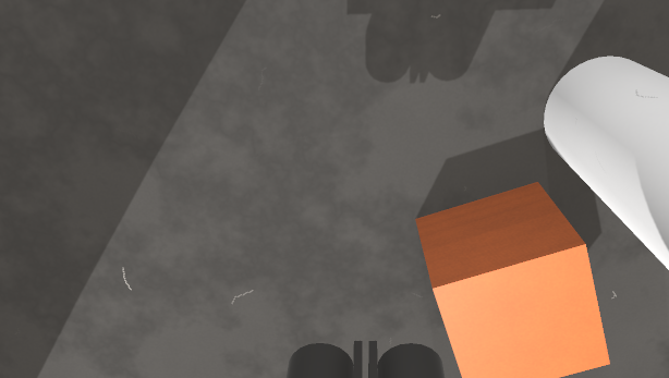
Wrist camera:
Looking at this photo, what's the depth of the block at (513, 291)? 15.0 centimetres
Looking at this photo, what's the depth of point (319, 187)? 18.2 centimetres
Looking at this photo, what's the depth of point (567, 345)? 15.6 centimetres
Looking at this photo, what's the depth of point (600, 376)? 21.0 centimetres
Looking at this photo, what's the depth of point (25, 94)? 17.1 centimetres
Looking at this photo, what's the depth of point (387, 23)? 16.1 centimetres
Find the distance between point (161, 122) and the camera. 17.4 centimetres
